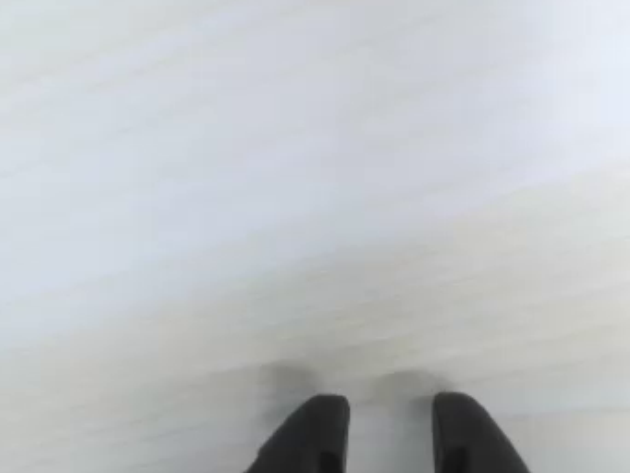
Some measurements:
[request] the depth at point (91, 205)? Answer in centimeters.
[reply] Approximately 13.0 cm.
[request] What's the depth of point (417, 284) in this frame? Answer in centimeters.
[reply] Maybe 12.2 cm.
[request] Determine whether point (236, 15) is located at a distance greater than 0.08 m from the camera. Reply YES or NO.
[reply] YES.
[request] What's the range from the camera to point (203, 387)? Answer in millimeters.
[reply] Around 130 mm.
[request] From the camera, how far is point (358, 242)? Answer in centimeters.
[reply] Approximately 12.3 cm.
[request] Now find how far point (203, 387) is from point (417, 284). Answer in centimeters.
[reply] About 4.8 cm, straight-line.
